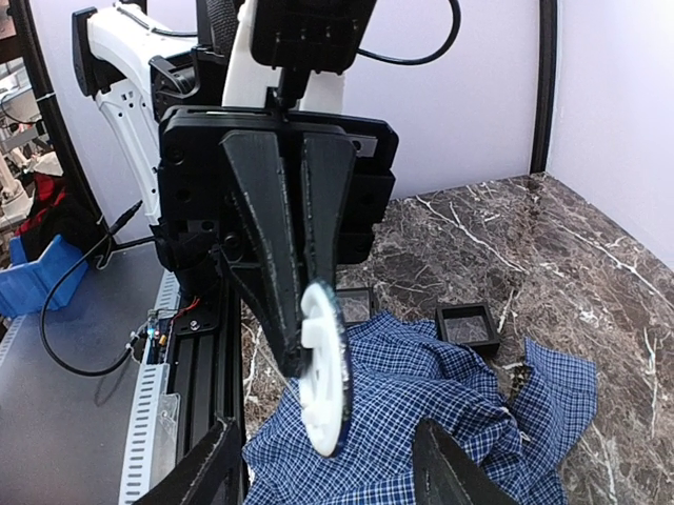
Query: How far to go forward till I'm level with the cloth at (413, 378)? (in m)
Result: 0.135 m
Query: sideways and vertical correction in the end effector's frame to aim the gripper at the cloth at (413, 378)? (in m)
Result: 0.066 m right and 0.115 m down
